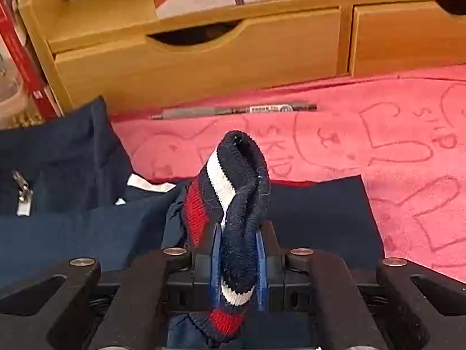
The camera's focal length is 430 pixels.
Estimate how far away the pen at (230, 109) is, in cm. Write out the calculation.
True span ≈ 13.5 cm
Edges: (153, 114), (316, 105)
Apparent span = √((316 - 153)² + (114 - 105)²) = 163 px
Depth = focal length · true span / apparent span = 430 · 13.5 / 163 = 35.6 cm
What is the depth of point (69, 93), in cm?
32.9
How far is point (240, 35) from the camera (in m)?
0.320
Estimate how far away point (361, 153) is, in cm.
31.2
